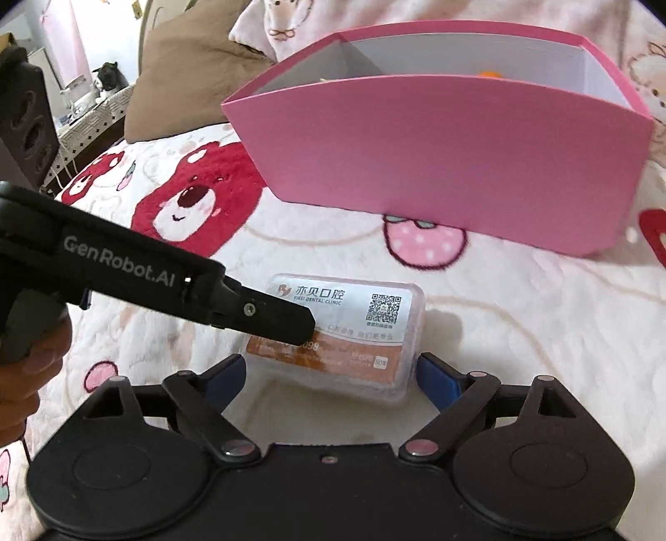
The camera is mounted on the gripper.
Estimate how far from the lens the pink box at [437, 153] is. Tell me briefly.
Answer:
It's about 151 mm away.
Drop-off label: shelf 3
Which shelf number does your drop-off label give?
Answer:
Shelf 3
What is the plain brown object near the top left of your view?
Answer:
It is a brown pillow.
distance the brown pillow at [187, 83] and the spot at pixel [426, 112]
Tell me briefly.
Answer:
501 mm or so.
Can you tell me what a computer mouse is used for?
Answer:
It is used to move the pointer and click on things on the screen.
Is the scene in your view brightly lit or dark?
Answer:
The scene is brightly lit.
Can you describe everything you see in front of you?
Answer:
I see a small clear plastic case with a white and orange label lying on a quilted bedspread decorated with red bears and strawberries, with black gripper parts around it. Behind the case is an open pink box with a white inside. A brown pillow and some cluttered furniture are in the background on the left.
